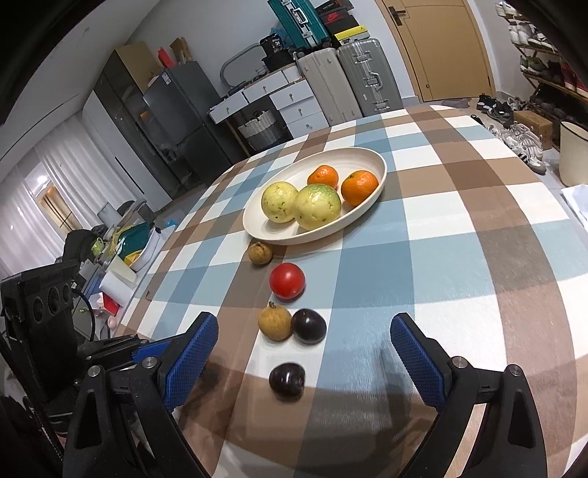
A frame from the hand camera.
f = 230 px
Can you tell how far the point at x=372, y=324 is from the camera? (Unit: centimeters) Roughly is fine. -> 17 cm
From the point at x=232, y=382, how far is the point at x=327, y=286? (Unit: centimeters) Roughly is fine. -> 13 cm
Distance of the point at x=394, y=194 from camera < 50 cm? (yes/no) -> yes
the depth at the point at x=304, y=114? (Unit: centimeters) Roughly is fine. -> 182 cm
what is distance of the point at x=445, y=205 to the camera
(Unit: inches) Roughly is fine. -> 8 in
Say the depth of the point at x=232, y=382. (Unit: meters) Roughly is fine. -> 0.18 m
